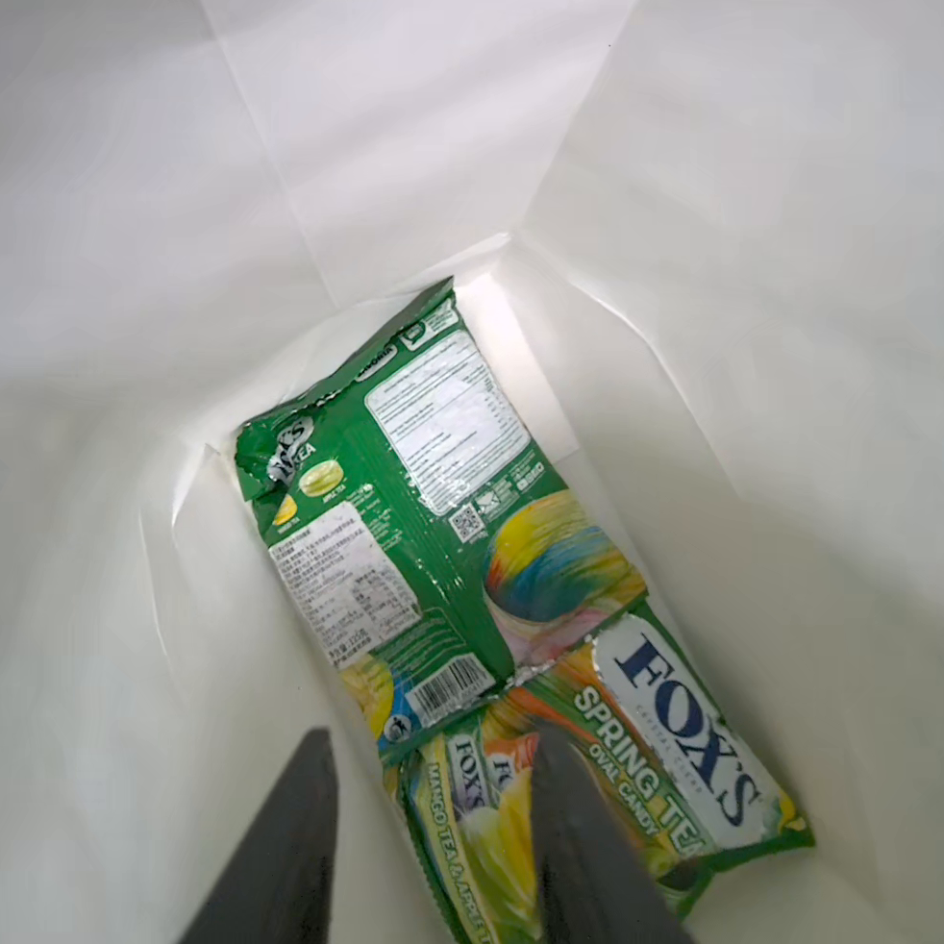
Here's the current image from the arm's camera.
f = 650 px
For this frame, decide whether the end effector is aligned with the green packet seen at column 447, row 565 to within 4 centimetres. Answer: no
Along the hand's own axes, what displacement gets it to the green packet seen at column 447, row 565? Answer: right: 1.0 centimetres, down: 9.8 centimetres, forward: 15.2 centimetres
